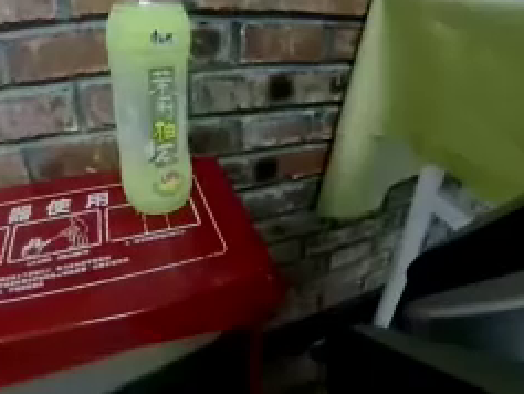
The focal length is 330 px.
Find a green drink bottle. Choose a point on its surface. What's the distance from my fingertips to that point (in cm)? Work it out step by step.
Where the fingertips would meet: at (299, 321), depth ≈ 11.0 cm
Green drink bottle: at (149, 80), depth ≈ 23.2 cm
Ahead = object depth - fingertip depth = 23.2 - 11.0 = 12.2 cm
Right of the fingertips ≈ -10.1 cm
Down from the fingertips ≈ -11.8 cm
Distance = √(ahead² + right² + down²) = √(12.2² + (-10.1)² + (-11.8)²) = 19.8 cm
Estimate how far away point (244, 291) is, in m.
0.249
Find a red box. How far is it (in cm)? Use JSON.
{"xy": [60, 273], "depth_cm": 22.9}
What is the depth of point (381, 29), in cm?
40.0
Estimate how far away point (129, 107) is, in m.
0.242
